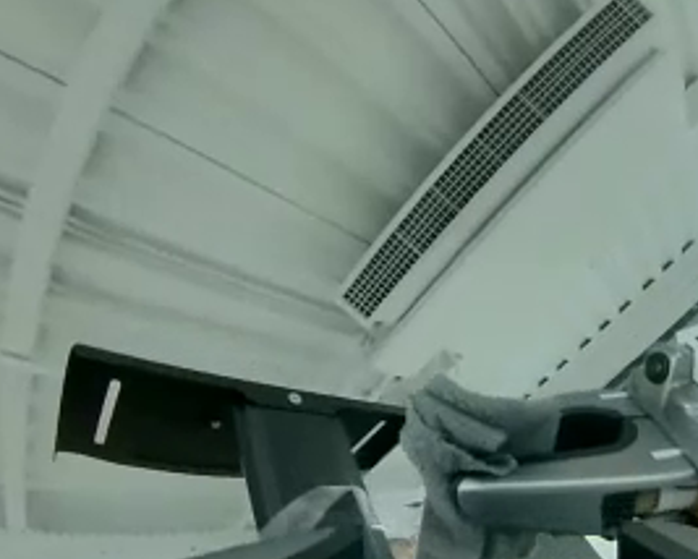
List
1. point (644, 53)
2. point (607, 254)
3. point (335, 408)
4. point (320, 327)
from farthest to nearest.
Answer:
point (607, 254) → point (320, 327) → point (644, 53) → point (335, 408)

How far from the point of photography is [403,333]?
5.030 feet

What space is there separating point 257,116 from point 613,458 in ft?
4.202

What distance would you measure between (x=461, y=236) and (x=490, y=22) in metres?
0.732

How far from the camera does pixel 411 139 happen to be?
1376 mm

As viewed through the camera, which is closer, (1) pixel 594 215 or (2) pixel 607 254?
(1) pixel 594 215

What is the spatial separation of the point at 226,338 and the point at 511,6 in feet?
5.330

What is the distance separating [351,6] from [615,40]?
2.559 ft

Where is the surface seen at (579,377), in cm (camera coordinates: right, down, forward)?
(202.6, 86.9, 304.5)

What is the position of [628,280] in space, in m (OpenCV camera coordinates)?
(2.089, -0.047, 2.500)

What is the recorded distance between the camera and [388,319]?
1.485 metres

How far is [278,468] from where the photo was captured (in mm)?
209

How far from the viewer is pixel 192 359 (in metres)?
1.717

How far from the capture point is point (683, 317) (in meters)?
2.632

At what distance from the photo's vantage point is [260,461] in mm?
210

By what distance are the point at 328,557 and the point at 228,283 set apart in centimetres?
154.6

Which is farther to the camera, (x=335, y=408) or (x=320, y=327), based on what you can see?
(x=320, y=327)

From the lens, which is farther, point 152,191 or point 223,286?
point 223,286

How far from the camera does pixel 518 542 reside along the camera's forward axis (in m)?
0.150

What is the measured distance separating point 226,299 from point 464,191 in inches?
38.15

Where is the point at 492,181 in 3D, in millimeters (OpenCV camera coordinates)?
(436, -322, 1191)

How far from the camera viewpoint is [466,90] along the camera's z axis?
129.8 centimetres

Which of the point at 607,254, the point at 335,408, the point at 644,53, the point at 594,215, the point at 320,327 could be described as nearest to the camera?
the point at 335,408
